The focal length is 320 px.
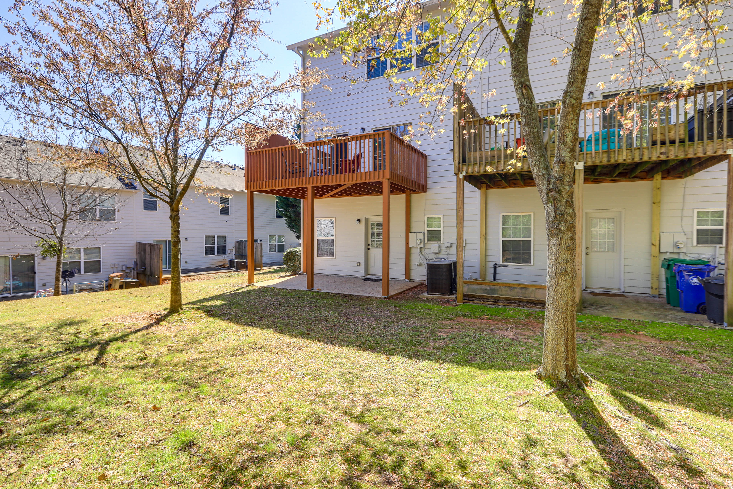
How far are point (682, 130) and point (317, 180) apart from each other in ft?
25.3

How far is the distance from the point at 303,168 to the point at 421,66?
18.0ft

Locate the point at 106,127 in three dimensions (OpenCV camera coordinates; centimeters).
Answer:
(-452, -203, 561)

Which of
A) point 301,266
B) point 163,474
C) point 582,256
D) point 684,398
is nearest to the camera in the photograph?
point 163,474

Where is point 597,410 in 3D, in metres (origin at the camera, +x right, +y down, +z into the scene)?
(2.02, 1.46, 2.82)

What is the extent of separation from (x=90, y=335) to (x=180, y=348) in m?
1.79

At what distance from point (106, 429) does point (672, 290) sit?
385 inches

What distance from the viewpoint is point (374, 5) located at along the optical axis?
4312mm

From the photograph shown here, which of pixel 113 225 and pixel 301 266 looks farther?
pixel 113 225

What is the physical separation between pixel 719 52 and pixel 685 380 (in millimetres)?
8617

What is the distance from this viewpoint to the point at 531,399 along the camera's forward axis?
3023mm

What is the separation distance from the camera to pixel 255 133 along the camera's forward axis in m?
6.75

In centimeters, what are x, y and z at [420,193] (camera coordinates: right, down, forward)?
(174, -164, 1034)

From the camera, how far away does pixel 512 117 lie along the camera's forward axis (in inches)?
289

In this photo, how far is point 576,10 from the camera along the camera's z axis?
22.6 ft

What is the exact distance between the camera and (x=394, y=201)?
35.8 ft

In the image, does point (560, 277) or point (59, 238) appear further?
point (59, 238)

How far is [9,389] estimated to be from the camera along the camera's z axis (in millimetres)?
3318

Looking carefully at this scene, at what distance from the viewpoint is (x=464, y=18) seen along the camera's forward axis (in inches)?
184

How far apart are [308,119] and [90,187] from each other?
9690 millimetres

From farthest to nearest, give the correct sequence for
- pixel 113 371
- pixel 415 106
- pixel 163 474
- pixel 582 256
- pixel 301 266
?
pixel 301 266 > pixel 415 106 > pixel 582 256 > pixel 113 371 > pixel 163 474

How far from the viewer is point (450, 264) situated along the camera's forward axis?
28.6 feet
